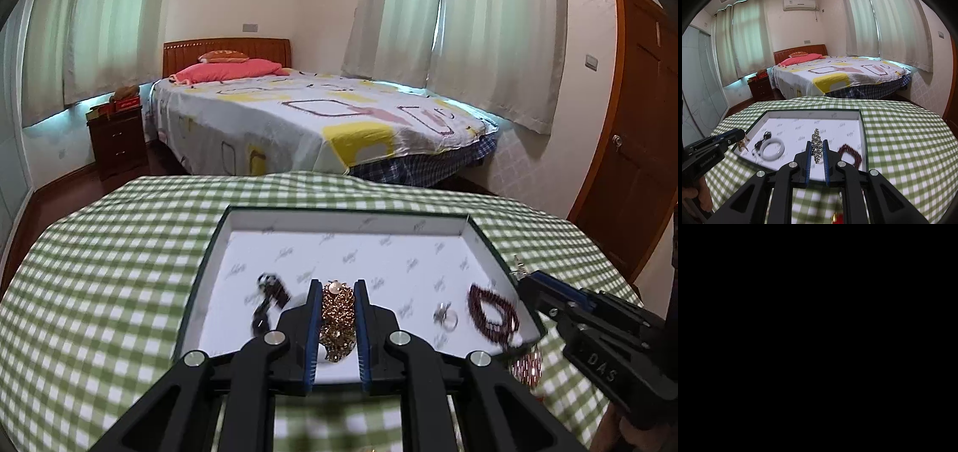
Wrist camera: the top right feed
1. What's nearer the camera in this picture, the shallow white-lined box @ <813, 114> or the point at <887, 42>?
The shallow white-lined box @ <813, 114>
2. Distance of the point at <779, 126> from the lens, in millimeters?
333 mm
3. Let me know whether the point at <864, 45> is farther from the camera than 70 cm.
Yes
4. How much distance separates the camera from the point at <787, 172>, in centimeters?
6.3 cm
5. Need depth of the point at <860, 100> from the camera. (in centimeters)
44.4 cm
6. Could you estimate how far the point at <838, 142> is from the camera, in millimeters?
244 mm
